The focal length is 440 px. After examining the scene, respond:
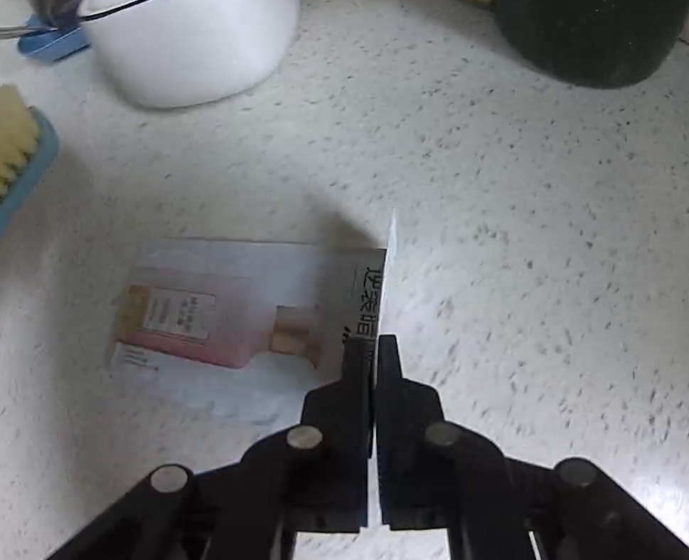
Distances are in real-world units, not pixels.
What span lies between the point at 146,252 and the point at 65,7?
0.191m

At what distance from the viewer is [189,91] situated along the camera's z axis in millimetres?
160

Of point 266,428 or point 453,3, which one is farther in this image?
point 453,3

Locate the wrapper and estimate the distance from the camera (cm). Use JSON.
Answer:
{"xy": [230, 321], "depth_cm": 13.5}

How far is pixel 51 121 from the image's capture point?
0.196m

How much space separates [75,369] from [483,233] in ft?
0.509

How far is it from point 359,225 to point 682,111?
0.449 ft

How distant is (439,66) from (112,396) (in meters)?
0.173

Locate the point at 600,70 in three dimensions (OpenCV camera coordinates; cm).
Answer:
(9.6, -7.7, 12.8)

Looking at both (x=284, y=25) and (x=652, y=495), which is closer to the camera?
(x=652, y=495)

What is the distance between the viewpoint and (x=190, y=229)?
14.9cm

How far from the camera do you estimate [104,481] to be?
0.127m

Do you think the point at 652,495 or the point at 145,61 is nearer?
the point at 652,495

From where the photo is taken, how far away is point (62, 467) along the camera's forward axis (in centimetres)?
13.2

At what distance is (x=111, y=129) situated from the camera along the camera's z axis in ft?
0.586

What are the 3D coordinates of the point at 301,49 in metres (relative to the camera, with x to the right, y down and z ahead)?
(-0.020, -0.098, 0.167)

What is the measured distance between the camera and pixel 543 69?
0.140 m

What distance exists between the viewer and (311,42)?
167 mm
